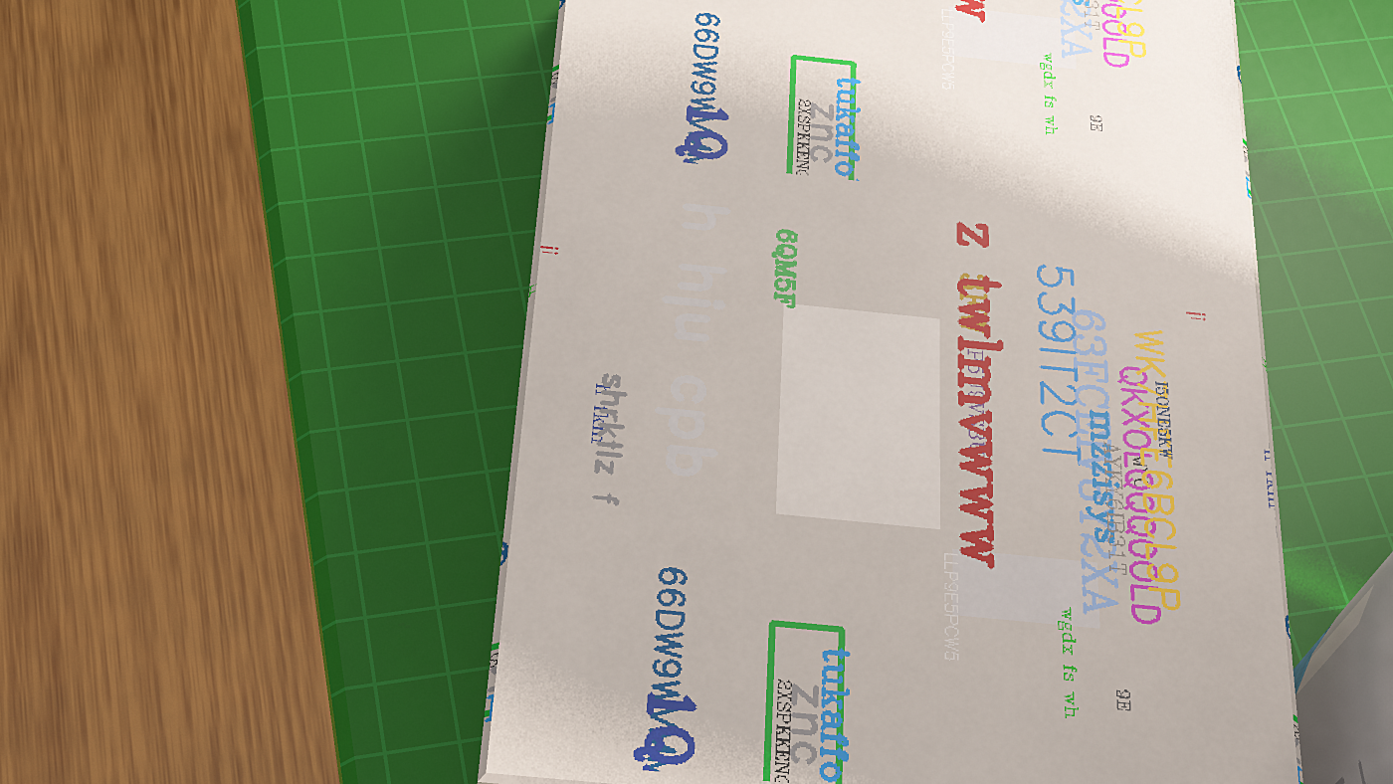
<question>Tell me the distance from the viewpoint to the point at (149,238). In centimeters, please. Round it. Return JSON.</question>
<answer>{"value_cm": 143}</answer>
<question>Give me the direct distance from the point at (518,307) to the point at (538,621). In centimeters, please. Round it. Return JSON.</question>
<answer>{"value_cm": 11}</answer>
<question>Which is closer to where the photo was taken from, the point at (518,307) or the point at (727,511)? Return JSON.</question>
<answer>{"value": "point at (727,511)"}</answer>
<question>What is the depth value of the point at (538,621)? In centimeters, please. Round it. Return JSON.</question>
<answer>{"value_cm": 25}</answer>
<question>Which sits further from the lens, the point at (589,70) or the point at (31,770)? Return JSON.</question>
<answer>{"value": "point at (31,770)"}</answer>
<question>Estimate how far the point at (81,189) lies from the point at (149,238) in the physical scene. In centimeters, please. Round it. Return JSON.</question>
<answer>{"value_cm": 6}</answer>
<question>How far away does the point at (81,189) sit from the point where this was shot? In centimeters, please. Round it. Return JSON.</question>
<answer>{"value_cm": 145}</answer>
